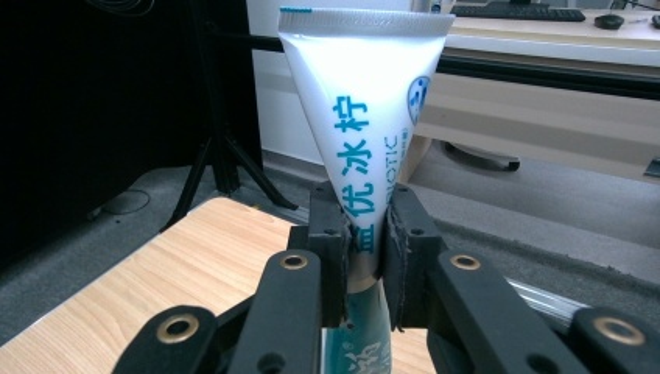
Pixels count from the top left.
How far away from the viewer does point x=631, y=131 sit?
About 102.6 cm
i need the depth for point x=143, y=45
About 129.7 cm
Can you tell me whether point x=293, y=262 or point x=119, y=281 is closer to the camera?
Point x=293, y=262
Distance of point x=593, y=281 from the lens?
About 115.8 cm
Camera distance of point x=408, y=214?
About 8.4 cm
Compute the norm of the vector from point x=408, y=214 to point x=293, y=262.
About 3.1 cm
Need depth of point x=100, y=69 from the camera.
About 120.3 cm
